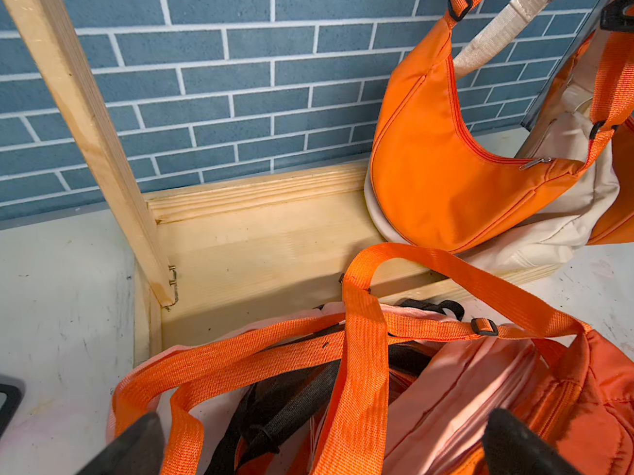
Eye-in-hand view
Q1. Quick question: does the orange bag located at (597, 409) need to move left to line up with the motionless gripper?
A1. yes

Q2. Would a 20cm advance along the gripper axis leave the fingertips short of the level of the orange bag located at (597, 409)?
A2. no

